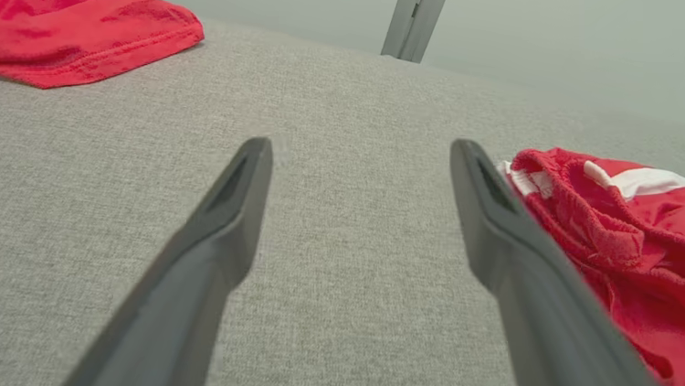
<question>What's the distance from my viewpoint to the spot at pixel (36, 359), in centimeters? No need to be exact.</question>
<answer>The depth is 17 cm.</answer>
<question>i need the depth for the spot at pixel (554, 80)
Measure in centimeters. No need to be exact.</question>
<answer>Roughly 80 cm.</answer>
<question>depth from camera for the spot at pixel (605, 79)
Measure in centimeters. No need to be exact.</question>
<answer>I'd say 81 cm.</answer>
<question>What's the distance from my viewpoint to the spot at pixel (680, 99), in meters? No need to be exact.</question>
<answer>Around 0.85 m.</answer>
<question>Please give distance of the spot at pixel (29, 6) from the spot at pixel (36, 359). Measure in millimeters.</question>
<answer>Just about 264 mm.</answer>
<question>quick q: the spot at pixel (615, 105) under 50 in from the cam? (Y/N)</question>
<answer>Y.</answer>
